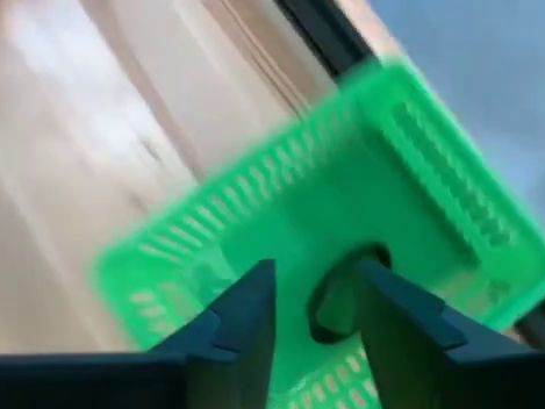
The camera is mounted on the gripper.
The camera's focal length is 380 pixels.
| the green basket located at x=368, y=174 forward offset from the jaw tips along the approach axis | 101 mm |
| sideways and up-down gripper shift to the green basket | 34 mm to the right; 2 mm up |
